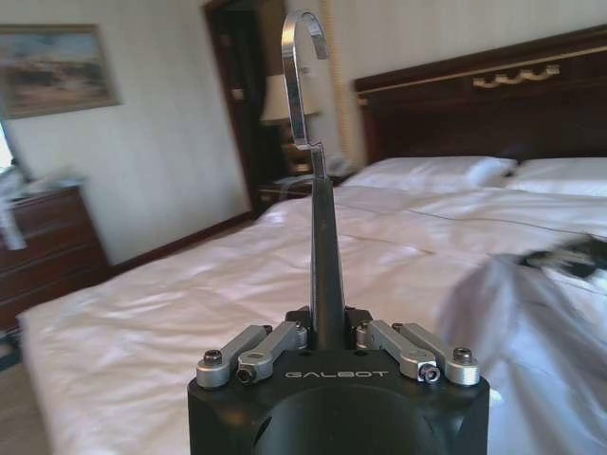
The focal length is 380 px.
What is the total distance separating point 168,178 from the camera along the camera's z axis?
353.0cm

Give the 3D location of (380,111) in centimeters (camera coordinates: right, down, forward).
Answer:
(48.5, -77.7, 240.0)

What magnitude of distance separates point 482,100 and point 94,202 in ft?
9.805

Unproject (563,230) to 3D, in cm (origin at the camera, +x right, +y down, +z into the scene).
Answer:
(73.5, -0.3, 105.4)

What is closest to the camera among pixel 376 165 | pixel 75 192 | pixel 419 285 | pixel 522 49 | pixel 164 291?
pixel 419 285

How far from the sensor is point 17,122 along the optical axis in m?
2.730

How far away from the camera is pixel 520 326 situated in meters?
0.561

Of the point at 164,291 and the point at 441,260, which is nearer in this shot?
the point at 441,260

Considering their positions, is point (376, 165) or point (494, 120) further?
point (376, 165)

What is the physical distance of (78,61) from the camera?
9.573 feet

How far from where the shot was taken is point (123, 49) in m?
3.129

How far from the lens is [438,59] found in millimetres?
2063

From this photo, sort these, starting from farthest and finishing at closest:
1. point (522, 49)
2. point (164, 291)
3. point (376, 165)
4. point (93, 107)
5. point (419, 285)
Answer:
point (93, 107) → point (376, 165) → point (522, 49) → point (164, 291) → point (419, 285)

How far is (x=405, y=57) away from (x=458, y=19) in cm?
35.2

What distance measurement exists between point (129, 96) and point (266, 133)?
1.326m

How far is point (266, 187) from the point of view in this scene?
2794mm

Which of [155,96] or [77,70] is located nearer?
[77,70]

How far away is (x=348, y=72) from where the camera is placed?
2.537 m

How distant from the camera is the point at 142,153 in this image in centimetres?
334.9

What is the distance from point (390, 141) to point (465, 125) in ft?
1.668

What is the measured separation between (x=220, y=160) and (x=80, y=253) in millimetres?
1658

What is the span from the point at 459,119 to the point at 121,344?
1.942m

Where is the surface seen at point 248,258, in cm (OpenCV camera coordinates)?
(-22.3, 10.4, 147.7)
